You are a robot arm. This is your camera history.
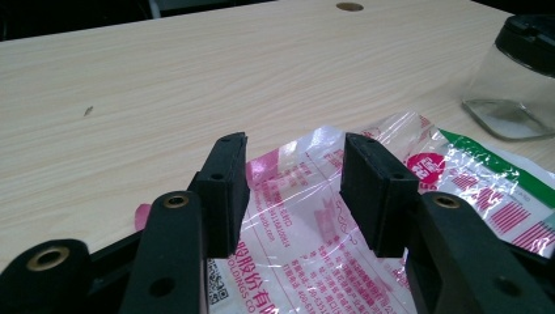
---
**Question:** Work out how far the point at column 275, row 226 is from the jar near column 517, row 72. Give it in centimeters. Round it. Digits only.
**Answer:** 27

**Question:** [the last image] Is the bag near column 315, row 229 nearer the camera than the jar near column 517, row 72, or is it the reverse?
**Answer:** bag

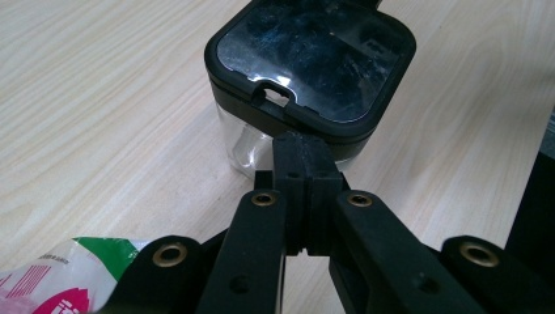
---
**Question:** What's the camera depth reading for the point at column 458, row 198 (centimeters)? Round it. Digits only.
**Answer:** 18

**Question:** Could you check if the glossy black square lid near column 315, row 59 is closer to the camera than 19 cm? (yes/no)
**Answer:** yes

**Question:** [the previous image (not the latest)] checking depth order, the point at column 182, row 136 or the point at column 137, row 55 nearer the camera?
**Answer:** point at column 182, row 136

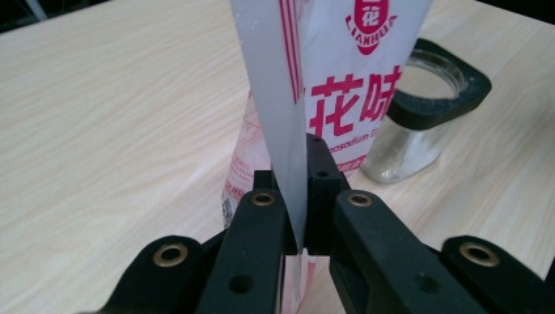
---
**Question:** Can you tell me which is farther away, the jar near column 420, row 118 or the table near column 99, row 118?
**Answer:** table

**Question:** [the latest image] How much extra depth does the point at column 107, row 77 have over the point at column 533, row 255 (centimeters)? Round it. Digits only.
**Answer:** 12

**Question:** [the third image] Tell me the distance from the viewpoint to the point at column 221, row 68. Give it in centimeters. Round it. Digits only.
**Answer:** 33

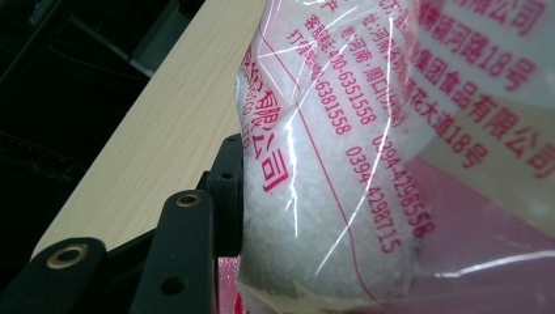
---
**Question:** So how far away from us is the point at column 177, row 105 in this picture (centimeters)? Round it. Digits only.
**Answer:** 34

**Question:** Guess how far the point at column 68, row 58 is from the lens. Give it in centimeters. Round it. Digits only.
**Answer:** 133

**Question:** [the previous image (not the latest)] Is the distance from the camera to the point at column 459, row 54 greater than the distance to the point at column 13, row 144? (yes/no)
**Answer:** yes

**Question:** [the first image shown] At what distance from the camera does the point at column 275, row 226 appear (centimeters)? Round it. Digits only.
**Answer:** 14

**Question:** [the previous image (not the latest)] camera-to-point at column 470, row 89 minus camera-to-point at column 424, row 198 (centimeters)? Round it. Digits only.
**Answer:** -5

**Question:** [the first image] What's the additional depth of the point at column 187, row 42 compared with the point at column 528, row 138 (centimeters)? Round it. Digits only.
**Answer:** 12

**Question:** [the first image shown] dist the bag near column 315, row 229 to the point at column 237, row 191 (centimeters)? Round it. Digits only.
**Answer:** 7

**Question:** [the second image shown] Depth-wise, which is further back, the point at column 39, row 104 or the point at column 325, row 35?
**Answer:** point at column 39, row 104

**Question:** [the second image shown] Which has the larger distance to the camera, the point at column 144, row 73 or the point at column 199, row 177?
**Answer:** point at column 144, row 73

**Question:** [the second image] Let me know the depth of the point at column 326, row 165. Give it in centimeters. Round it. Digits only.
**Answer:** 8

